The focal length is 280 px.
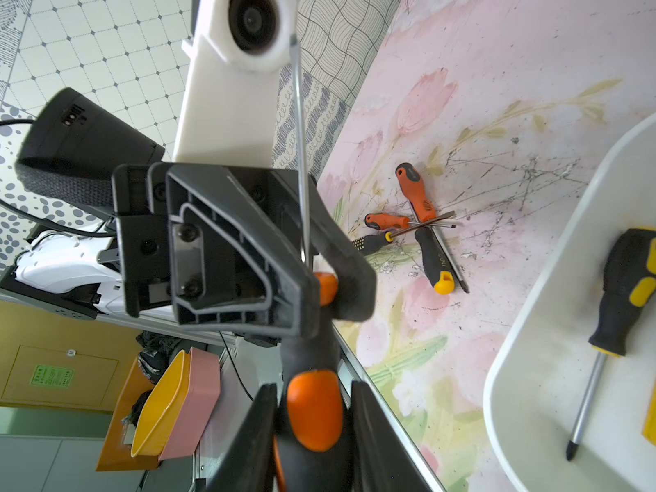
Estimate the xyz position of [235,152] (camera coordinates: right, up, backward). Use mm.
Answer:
(-49, 45, -140)

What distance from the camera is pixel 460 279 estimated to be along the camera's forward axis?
315 millimetres

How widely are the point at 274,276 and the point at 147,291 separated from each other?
0.085m

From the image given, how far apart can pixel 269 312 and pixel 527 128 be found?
359 mm

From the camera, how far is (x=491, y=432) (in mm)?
195

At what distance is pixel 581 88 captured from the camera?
0.283 meters

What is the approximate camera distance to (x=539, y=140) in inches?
11.78

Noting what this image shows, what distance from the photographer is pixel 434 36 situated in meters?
0.500

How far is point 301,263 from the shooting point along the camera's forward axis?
0.246ft

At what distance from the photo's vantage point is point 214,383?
730 mm

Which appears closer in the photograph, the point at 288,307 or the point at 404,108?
the point at 288,307

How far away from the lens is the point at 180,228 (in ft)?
0.355

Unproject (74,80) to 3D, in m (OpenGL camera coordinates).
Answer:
(-0.480, 0.292, -0.484)

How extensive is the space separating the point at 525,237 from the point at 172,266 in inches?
12.11

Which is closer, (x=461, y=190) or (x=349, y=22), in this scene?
(x=461, y=190)

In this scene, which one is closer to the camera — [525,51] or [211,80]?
[211,80]

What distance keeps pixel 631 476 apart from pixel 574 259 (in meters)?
0.128

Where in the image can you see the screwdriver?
[311,340]
